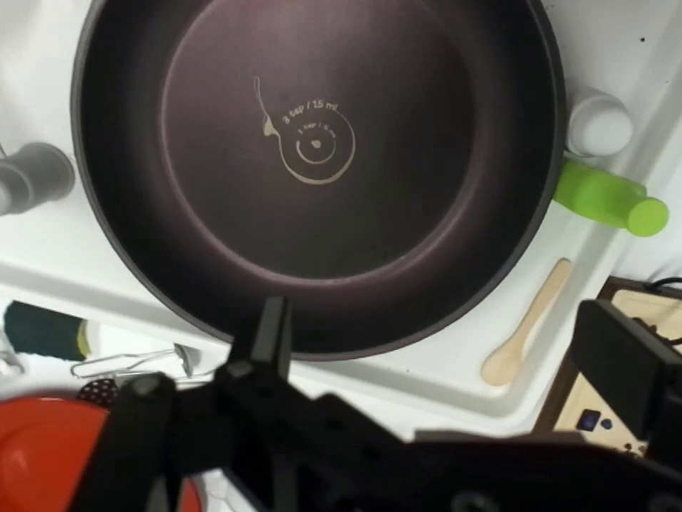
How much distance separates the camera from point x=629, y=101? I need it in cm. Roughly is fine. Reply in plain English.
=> Seen from the camera, point x=629, y=101 lies at a depth of 37 centimeters.
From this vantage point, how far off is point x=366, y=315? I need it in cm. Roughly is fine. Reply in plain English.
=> Point x=366, y=315 has a depth from the camera of 42 centimeters.
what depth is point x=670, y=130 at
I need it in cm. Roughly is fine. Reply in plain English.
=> The distance from the camera to point x=670, y=130 comes out to 36 centimeters.
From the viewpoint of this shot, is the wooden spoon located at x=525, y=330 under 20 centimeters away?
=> No.
